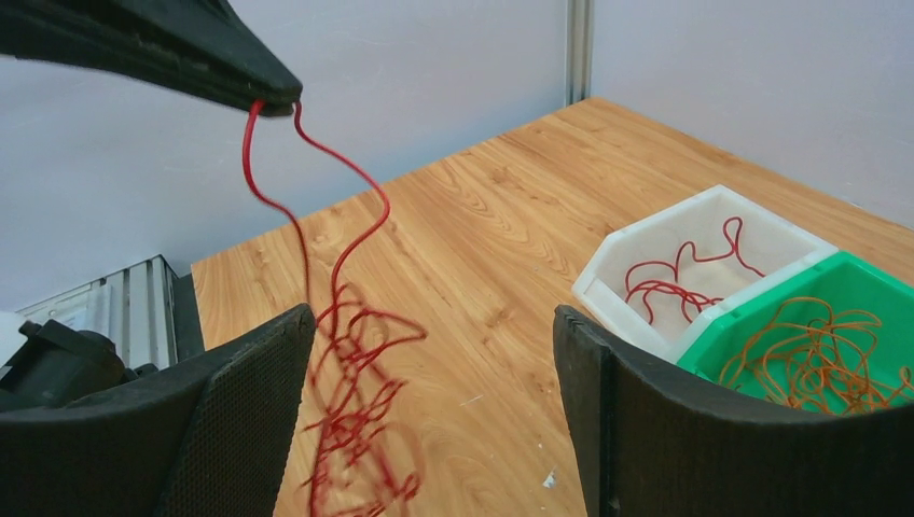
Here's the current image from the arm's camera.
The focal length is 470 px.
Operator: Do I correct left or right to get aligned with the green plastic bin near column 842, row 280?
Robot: right
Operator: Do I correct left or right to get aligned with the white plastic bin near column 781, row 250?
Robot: right
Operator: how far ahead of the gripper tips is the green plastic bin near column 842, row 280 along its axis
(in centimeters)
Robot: 14.3 centimeters
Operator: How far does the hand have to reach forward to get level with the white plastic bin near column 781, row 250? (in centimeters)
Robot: 18.9 centimeters
